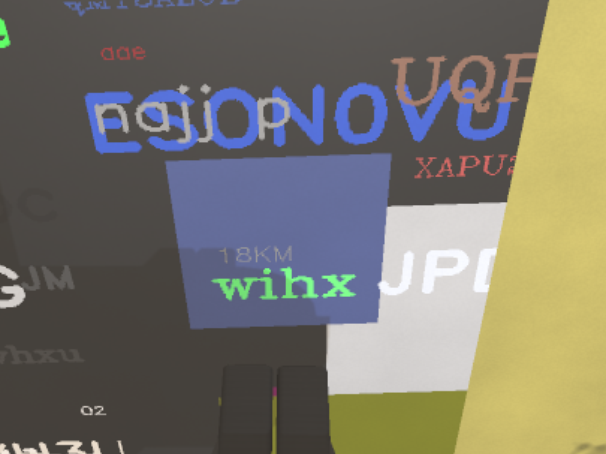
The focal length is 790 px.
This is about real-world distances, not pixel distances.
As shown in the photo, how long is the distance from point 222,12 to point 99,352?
0.105 meters

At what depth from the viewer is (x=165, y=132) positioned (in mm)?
163

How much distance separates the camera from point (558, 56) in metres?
0.180

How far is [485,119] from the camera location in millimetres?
165

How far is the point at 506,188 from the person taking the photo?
17.7 centimetres

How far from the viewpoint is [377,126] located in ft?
0.540

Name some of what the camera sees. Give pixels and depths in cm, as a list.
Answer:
- book (172, 137): 16.4 cm

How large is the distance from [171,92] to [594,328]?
0.156 meters

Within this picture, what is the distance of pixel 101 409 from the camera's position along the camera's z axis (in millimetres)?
227

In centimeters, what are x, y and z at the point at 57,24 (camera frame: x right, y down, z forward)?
(-4.6, -3.8, 14.6)

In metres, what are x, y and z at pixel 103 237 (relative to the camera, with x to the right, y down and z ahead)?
(-0.046, 0.002, 0.182)

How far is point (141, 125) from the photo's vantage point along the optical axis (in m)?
0.162

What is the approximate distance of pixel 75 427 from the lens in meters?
0.232

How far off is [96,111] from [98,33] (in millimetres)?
18
